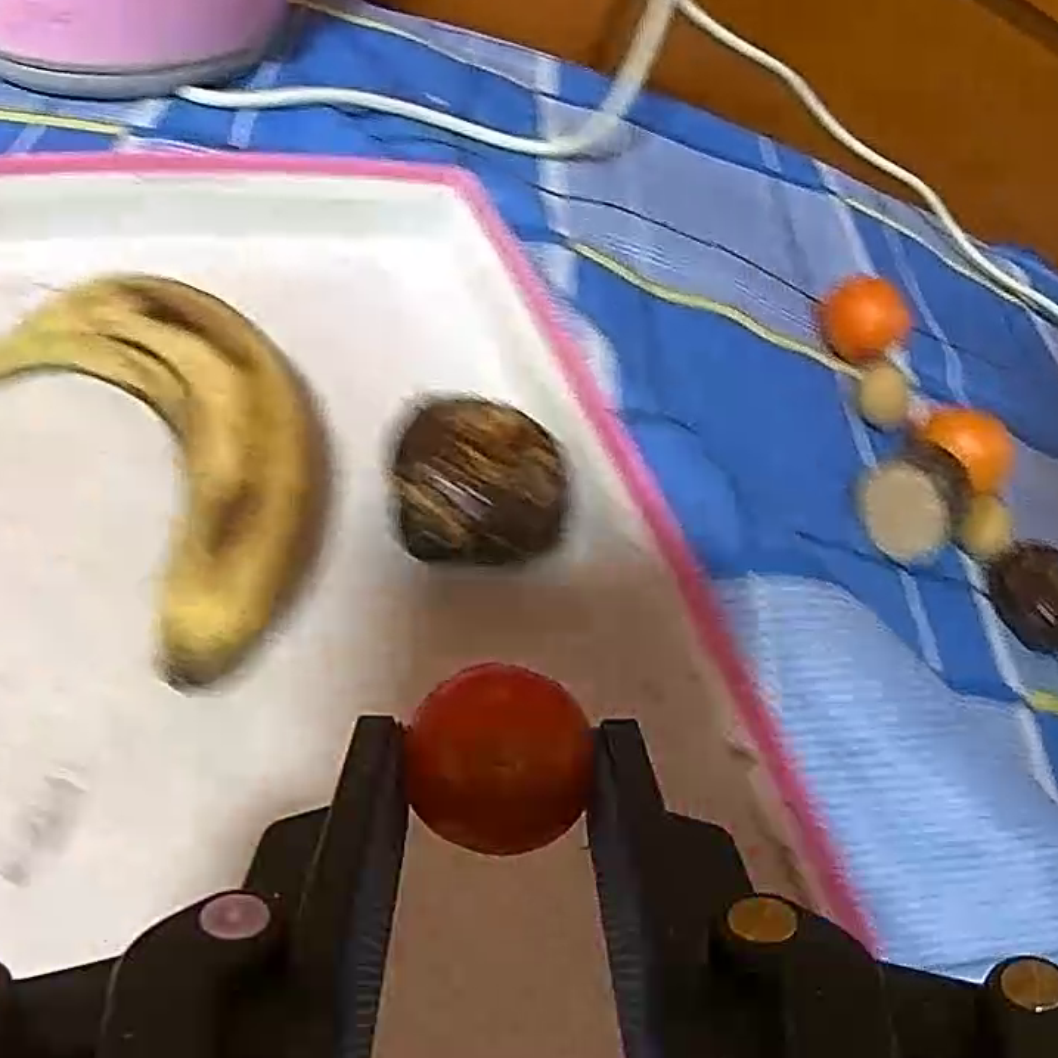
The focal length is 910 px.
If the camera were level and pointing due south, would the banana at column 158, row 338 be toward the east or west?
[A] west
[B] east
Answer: B
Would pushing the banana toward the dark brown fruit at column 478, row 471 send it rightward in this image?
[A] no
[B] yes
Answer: B
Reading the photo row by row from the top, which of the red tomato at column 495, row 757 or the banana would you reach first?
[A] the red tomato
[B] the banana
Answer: B
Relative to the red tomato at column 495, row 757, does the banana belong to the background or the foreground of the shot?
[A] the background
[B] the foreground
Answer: A
